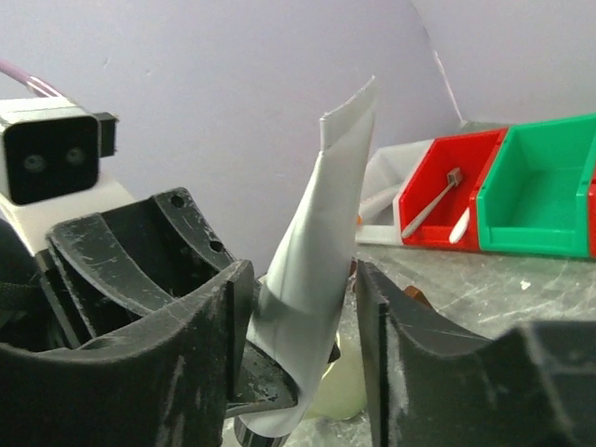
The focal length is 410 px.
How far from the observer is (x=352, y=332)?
56.6 cm

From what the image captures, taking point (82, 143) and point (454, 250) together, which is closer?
point (82, 143)

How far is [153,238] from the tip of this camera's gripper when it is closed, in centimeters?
9.4

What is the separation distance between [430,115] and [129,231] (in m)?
0.695

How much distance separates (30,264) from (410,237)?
0.462 m

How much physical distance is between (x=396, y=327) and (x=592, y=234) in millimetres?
420

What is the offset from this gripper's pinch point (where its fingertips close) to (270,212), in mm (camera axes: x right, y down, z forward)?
(-48, -36, 537)

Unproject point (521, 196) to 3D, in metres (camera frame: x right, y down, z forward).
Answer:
(0.310, -0.038, 0.540)

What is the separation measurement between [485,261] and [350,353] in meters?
0.217

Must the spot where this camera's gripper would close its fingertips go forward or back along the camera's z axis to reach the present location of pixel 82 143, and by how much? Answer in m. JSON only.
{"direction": "forward", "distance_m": 0.046}

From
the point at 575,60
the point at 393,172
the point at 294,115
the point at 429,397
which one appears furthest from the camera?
the point at 393,172

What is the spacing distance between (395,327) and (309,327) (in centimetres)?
5.7

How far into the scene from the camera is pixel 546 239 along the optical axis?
431 mm

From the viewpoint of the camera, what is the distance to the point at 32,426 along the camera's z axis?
44 mm

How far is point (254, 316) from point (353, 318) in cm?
45.8

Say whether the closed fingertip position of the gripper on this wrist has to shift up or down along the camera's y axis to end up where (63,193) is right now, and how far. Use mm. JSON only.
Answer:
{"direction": "up", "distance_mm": 33}

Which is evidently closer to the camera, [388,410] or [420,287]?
[388,410]

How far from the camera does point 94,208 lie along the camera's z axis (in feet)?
0.670

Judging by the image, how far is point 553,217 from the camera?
48.9 cm

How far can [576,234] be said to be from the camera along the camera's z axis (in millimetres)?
406

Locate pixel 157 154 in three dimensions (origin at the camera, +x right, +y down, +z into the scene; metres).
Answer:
(-0.202, -0.100, 0.594)

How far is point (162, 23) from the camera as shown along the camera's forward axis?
21.77 inches

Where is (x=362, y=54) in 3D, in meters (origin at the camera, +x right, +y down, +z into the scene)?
(0.111, -0.287, 0.679)

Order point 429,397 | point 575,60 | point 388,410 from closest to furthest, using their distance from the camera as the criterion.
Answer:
1. point 429,397
2. point 388,410
3. point 575,60

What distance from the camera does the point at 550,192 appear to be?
519 millimetres

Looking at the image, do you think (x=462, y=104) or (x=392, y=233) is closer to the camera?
(x=392, y=233)

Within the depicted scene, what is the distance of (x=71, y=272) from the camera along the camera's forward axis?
17.5cm
